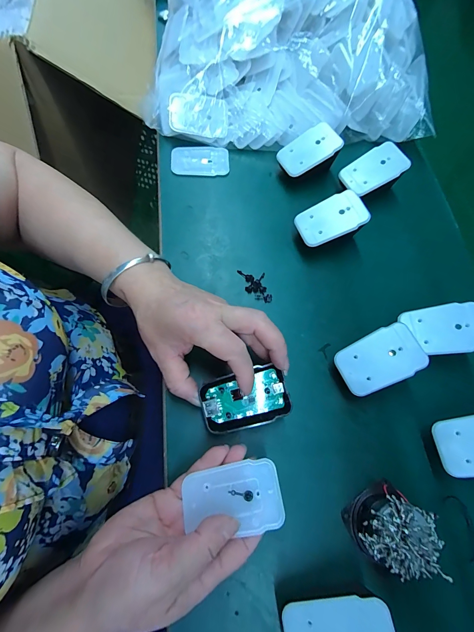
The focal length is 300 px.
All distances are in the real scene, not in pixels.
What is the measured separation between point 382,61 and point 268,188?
0.616 feet

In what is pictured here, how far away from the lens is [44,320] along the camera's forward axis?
0.760ft

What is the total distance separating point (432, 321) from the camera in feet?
0.908

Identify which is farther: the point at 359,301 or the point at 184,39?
the point at 184,39

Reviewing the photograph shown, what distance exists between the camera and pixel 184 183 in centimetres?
36.0

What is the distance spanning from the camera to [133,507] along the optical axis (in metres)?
0.216

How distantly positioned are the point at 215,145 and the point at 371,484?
40.4 centimetres

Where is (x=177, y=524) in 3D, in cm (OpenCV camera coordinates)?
(-4.2, 14.8, 21.1)

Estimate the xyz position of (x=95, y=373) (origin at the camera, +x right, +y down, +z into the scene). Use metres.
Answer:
(-0.136, 0.055, 0.286)

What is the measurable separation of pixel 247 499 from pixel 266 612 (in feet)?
0.286

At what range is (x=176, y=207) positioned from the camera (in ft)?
1.129

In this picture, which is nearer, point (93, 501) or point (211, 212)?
point (93, 501)

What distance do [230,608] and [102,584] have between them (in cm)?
10.8

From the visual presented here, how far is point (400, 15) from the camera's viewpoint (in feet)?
1.152

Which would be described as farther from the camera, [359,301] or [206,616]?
[359,301]

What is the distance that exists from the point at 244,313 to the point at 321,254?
15.8 centimetres

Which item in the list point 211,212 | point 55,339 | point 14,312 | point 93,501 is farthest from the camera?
point 211,212

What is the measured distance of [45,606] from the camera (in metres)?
0.184

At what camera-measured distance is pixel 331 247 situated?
1.123 ft

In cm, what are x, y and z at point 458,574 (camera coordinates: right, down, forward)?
(17.3, 20.3, 23.3)

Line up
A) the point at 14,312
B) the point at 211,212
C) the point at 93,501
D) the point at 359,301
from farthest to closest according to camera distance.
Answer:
the point at 211,212 → the point at 359,301 → the point at 93,501 → the point at 14,312

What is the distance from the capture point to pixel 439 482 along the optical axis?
9.88 inches

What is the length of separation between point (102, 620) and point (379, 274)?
0.358 m
